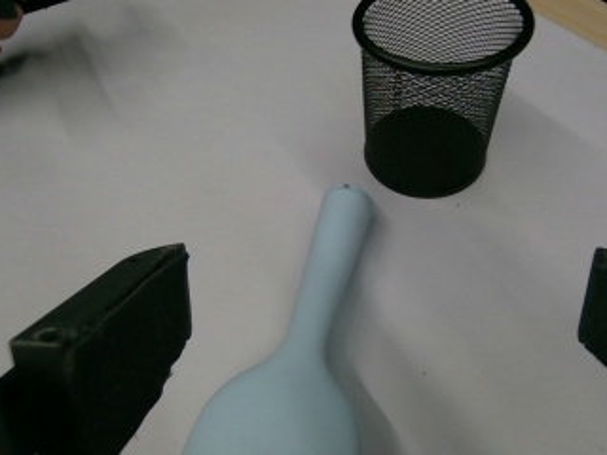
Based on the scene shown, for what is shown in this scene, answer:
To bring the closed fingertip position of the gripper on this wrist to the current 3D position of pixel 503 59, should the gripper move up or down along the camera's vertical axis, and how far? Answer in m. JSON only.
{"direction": "up", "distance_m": 0.083}

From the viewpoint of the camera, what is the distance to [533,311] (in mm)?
207

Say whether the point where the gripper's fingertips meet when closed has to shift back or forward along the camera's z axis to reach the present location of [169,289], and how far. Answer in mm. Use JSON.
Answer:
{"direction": "back", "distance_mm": 29}

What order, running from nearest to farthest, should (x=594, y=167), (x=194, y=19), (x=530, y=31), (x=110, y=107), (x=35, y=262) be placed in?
(x=530, y=31) < (x=594, y=167) < (x=35, y=262) < (x=110, y=107) < (x=194, y=19)

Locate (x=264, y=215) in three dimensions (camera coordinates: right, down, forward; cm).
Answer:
(-2.5, -0.8, 27.4)

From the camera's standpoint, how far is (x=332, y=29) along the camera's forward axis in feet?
1.25

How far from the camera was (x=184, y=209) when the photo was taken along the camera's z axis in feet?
0.94

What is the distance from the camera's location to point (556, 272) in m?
0.22

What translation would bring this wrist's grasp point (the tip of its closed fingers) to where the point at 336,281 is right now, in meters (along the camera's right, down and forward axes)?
(-0.002, 0.021, 0.098)

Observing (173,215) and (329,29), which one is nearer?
(173,215)

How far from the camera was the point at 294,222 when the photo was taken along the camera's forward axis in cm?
26.6

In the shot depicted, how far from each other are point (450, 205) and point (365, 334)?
0.327 feet

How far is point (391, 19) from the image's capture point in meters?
0.23

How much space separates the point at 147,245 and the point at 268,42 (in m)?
0.22

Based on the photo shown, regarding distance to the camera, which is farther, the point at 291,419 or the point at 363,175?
the point at 363,175

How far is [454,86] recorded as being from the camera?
190mm

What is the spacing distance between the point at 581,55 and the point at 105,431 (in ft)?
1.29

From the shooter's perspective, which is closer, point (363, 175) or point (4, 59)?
point (363, 175)

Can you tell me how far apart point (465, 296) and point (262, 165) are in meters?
0.16

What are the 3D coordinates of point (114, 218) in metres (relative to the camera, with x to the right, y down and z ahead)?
(-0.127, -0.006, 0.293)

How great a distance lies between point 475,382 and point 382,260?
8.2cm

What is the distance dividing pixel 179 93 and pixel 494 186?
0.27 m

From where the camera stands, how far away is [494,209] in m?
0.25

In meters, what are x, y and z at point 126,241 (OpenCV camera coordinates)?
(-0.115, 0.009, 0.281)

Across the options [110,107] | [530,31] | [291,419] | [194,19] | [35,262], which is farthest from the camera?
[194,19]

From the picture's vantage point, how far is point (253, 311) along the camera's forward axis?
237 mm

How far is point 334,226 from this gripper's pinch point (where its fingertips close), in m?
0.11
